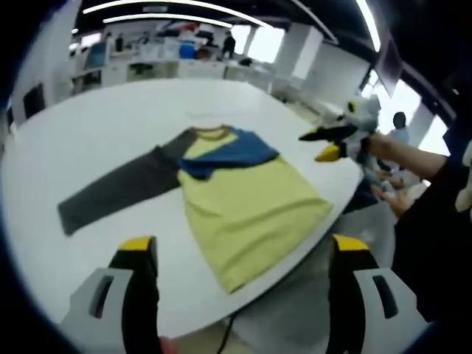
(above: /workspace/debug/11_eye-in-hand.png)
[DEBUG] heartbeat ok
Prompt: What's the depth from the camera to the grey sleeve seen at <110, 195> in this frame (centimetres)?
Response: 23.8 cm

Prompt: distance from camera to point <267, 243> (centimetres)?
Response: 28.2 cm

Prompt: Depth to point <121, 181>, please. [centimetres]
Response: 27.0 cm

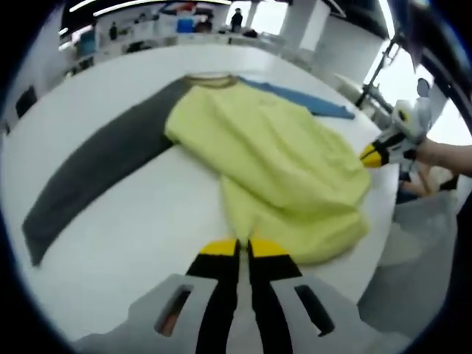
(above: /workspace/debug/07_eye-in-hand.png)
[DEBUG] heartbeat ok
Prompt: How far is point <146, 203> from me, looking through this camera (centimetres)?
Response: 13.3 cm

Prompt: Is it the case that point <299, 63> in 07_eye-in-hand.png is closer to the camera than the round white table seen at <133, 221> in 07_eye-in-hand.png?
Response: no

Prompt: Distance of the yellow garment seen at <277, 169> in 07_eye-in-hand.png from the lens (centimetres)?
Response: 16.0 cm

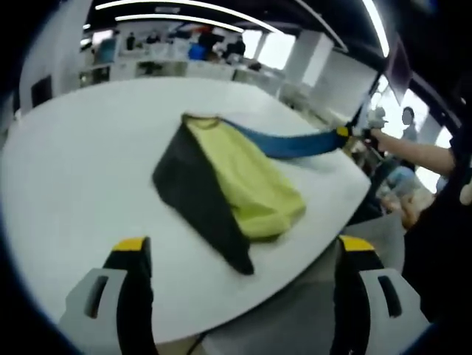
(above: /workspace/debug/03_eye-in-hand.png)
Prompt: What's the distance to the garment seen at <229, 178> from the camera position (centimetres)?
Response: 30.4 cm

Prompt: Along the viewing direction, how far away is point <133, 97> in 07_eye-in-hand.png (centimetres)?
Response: 23.4 cm

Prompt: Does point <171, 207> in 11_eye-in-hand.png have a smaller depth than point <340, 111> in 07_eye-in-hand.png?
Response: yes

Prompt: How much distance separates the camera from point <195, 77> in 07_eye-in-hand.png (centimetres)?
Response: 32.1 cm

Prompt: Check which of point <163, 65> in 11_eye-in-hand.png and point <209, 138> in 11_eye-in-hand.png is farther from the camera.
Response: point <163, 65> in 11_eye-in-hand.png

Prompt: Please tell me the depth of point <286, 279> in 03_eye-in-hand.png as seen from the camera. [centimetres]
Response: 21.5 cm

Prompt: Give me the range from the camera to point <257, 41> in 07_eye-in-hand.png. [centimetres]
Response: 190.4 cm

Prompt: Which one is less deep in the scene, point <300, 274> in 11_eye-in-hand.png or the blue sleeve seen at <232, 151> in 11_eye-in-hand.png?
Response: point <300, 274> in 11_eye-in-hand.png

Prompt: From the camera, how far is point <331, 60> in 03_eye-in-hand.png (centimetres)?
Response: 330.0 cm

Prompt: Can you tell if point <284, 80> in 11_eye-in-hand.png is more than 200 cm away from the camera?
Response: yes

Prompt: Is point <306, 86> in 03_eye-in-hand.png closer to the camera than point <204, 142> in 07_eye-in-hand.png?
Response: no

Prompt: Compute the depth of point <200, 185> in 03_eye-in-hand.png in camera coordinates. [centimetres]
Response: 28.8 cm

